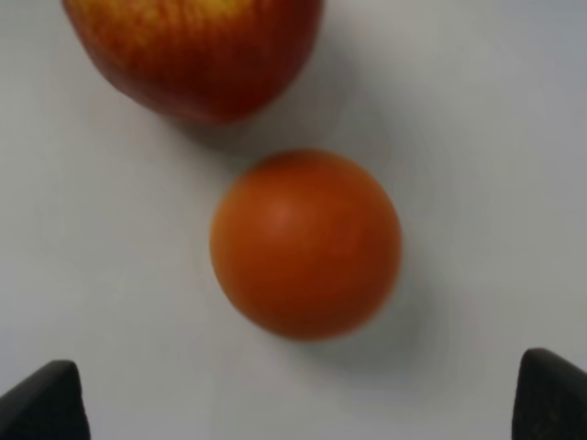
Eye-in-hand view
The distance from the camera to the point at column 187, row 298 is 8.9 inches.
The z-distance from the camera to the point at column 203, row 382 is 8.9 inches.
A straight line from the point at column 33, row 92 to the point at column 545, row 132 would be 8.3 inches long.
